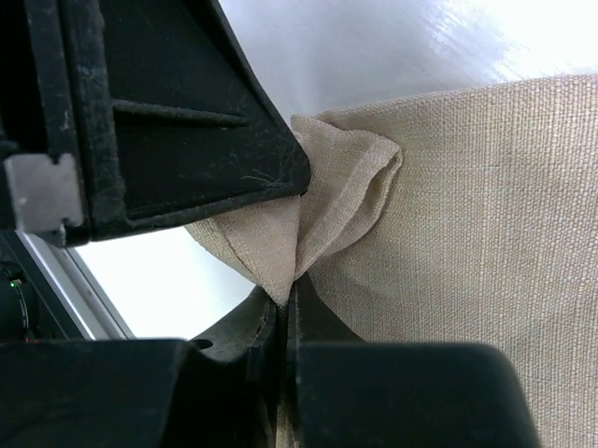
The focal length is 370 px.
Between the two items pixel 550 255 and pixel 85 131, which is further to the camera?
pixel 550 255

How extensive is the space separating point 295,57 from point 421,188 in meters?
0.072

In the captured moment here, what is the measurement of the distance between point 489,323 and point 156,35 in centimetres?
12.7

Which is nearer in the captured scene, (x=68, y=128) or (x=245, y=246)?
(x=68, y=128)

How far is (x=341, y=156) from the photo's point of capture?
0.128m

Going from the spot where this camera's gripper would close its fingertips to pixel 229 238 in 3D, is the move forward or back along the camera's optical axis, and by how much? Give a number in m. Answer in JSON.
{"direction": "back", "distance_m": 0.041}

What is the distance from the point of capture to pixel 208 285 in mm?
187

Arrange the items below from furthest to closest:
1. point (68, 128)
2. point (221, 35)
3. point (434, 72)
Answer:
point (434, 72) → point (221, 35) → point (68, 128)

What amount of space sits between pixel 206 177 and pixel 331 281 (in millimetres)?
77

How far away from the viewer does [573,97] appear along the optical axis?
0.102 metres

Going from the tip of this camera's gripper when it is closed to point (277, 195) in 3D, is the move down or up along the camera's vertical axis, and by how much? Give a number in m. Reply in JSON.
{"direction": "up", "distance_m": 0.029}

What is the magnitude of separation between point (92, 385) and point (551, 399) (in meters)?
0.132

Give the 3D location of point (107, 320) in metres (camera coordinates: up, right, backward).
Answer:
(-0.062, -0.127, -0.242)

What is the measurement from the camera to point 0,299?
0.266 metres

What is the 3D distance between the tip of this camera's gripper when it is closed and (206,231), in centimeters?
5.0

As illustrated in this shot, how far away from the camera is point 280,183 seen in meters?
0.116

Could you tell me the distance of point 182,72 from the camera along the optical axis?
86mm

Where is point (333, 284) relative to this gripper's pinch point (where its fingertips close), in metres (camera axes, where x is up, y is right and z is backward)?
(-0.004, 0.018, -0.002)

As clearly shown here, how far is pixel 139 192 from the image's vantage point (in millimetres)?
79

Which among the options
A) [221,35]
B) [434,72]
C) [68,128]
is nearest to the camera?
[68,128]

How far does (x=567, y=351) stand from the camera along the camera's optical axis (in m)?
0.110

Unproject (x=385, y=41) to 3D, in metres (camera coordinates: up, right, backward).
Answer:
(0.064, 0.029, -0.127)

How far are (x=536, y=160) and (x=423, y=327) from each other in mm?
66

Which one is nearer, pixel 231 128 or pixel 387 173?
pixel 231 128

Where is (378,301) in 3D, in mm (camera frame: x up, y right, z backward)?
(-28, 30, -141)

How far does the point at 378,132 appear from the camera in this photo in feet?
0.416

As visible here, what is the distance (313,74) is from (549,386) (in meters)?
0.134
